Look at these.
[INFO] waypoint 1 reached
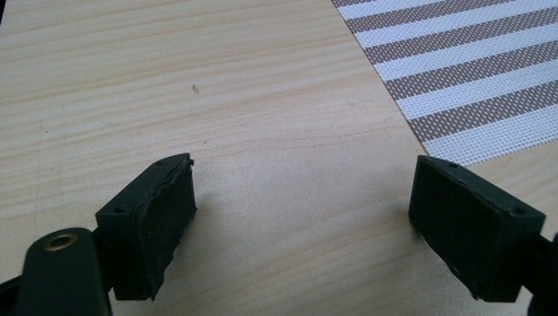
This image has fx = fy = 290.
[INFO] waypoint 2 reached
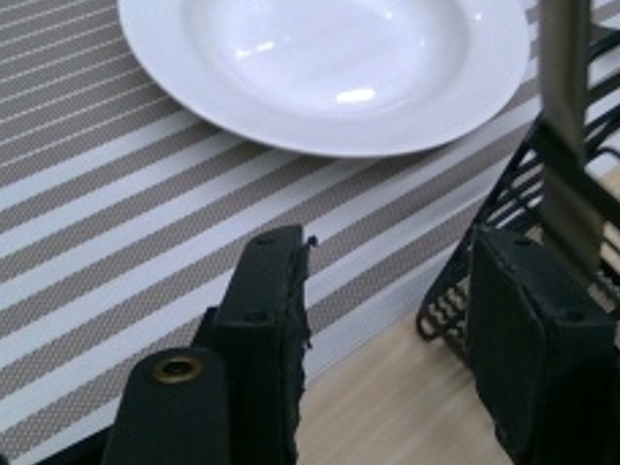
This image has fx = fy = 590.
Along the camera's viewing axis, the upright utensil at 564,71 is 12.0 centimeters out.
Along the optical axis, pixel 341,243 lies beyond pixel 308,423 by 4.5 centimeters.
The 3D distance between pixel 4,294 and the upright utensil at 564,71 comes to 22.3 centimeters.
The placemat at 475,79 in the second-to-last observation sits 13.4 centimeters from the camera.
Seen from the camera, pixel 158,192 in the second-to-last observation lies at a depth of 7.0 centimeters.
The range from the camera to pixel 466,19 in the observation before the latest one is 15.5 centimeters.
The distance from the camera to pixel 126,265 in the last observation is 25.5 centimeters.
